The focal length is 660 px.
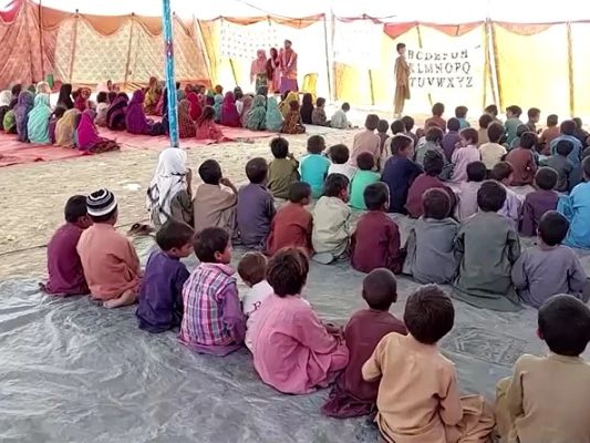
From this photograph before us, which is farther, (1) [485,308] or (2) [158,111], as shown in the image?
(2) [158,111]

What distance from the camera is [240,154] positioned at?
9137mm

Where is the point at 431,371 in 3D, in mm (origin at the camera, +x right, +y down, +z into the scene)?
(476, 524, 2275)

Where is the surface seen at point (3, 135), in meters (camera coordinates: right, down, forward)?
(-4.60, -1.36, 10.52)

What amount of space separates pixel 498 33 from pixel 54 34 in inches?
392

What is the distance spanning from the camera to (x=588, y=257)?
458 cm

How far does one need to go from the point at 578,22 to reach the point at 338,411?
447 inches

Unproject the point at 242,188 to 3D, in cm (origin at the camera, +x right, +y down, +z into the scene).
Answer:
(-38, -24, 486)

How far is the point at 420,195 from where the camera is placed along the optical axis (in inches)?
207

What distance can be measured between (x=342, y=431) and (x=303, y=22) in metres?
14.4

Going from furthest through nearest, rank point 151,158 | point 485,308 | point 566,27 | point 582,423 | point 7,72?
point 7,72 > point 566,27 > point 151,158 > point 485,308 > point 582,423

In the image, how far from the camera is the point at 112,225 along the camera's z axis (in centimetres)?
384

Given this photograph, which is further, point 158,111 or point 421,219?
point 158,111

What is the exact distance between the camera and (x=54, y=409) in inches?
111

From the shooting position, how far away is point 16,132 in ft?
35.0

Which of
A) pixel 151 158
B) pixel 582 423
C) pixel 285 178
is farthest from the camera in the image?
pixel 151 158

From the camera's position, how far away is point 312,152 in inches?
247

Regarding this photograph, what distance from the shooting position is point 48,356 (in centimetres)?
332

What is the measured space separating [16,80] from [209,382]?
13772mm

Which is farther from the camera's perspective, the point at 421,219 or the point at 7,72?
the point at 7,72

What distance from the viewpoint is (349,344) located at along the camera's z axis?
2770 mm

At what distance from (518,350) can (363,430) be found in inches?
43.2

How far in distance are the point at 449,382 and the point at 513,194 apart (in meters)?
3.03
